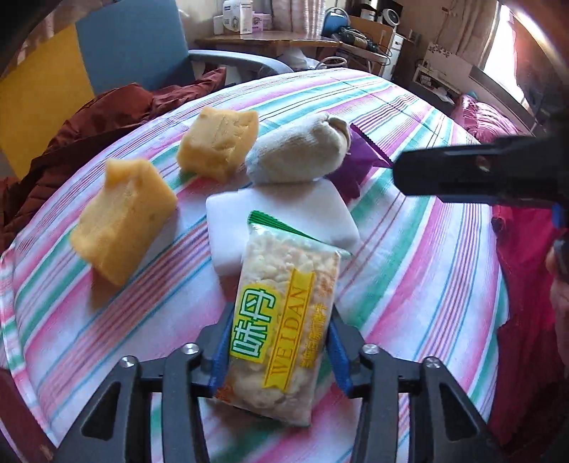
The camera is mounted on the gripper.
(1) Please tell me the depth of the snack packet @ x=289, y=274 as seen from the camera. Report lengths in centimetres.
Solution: The snack packet @ x=289, y=274 sits about 10.3cm away.
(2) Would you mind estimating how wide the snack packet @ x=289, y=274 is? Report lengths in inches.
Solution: Probably around 1.7in.
